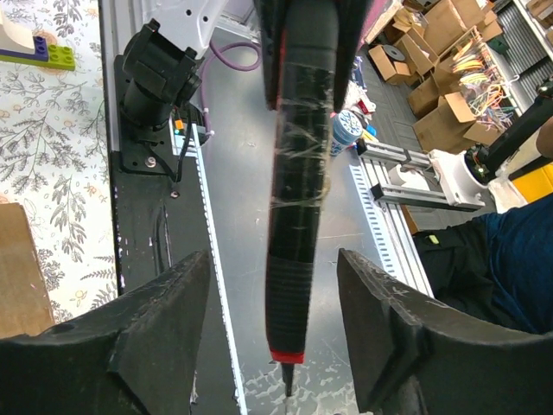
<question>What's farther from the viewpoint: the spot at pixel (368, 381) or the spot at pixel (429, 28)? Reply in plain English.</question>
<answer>It's the spot at pixel (429, 28).</answer>
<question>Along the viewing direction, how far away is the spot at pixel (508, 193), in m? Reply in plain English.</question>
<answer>That's 3.01 m.</answer>
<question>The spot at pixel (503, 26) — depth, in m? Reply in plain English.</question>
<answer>Maybe 3.62 m.</answer>
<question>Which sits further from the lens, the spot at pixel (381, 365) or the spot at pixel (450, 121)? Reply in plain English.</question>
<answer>The spot at pixel (450, 121) is further.</answer>
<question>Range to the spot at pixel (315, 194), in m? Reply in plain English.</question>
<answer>That's 0.12 m.</answer>
